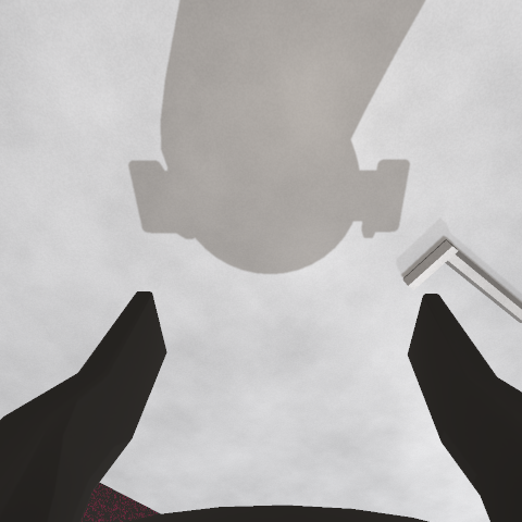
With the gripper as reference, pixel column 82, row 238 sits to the left.
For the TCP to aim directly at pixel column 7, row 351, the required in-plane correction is 15.1 cm left and 7.2 cm down.
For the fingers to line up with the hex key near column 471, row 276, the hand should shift 8.4 cm right.
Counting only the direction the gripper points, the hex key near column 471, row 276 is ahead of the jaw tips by 5.7 cm.
